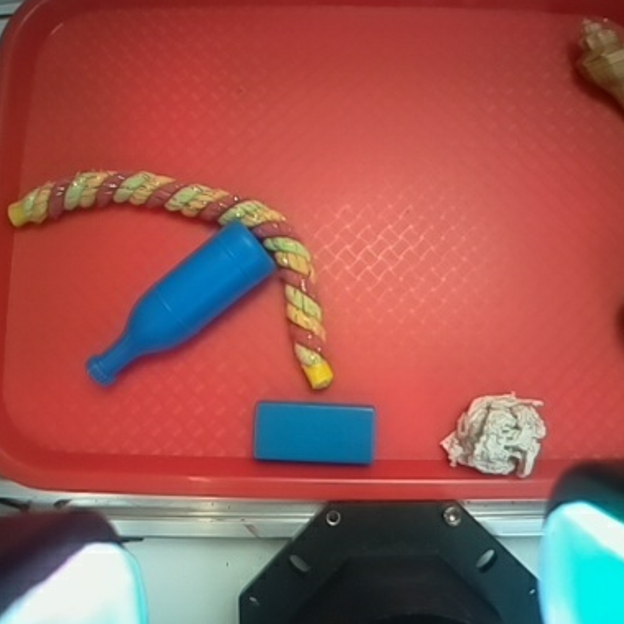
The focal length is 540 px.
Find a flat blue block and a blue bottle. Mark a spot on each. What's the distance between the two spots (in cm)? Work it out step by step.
Flat blue block: at (316, 432), depth ≈ 27.1 cm
Blue bottle: at (184, 301), depth ≈ 26.4 cm
Offset across the image ≈ 9.1 cm
Depth offset = 27.1 − 26.4 = 0.7 cm
Total distance = √(offset across the image² + depth offset²) = √(9.1² + 0.7²) = 9.1 cm
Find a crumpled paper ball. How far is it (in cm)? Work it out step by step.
Position in the image: (496, 432)
Edge pixels: (456, 424), (541, 444)
Apparent size = √((541 − 456)² + (444 − 424)²) = 87 px
Real size ≈ 4.2 cm
Depth = focal length × real size ÷ apparent size = 540 × 4.2 ÷ 87 = 26.1 cm
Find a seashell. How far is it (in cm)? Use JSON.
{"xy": [621, 76], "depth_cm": 30.5}
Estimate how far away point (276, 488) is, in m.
0.27
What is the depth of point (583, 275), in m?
0.30
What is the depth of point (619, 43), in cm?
30.8
